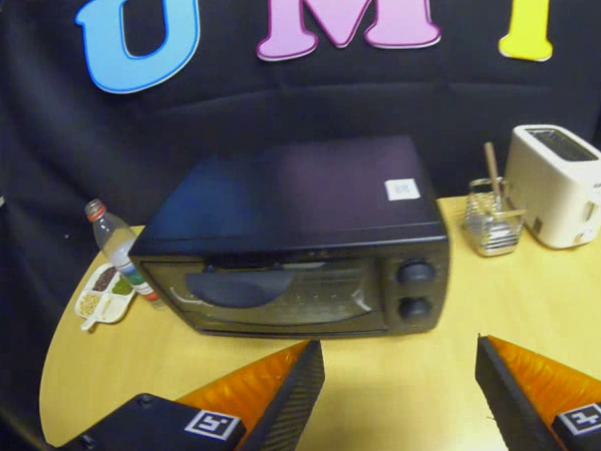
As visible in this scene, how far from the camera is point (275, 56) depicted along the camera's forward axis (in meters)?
0.604

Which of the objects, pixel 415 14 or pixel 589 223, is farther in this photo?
pixel 415 14

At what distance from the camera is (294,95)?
663 millimetres

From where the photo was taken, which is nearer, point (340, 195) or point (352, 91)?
point (340, 195)

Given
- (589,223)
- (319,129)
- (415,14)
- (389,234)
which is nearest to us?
(389,234)

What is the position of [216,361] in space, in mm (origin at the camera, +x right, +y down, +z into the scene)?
(-125, 203, 396)

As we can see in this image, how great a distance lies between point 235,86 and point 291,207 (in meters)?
0.483

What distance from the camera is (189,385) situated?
369 mm

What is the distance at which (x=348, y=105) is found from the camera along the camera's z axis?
673mm

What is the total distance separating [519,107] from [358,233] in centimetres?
69.6

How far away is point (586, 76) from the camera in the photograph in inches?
20.85

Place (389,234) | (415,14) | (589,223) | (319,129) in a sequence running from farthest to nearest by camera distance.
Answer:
(319,129) → (415,14) → (589,223) → (389,234)

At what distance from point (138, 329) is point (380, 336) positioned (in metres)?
0.386

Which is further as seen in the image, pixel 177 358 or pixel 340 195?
pixel 177 358

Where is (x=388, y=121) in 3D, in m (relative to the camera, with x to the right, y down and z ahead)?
(0.190, -0.275, 0.693)

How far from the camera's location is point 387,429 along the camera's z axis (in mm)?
280

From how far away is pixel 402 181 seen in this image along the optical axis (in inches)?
12.71

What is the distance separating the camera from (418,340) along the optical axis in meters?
0.363

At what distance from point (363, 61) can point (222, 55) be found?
30.5 centimetres

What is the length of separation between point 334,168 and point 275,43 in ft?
1.389

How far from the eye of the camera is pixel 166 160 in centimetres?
78.0

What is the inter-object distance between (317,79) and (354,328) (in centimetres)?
56.4

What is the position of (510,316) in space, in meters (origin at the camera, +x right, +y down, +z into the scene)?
(0.260, 0.141, 0.341)
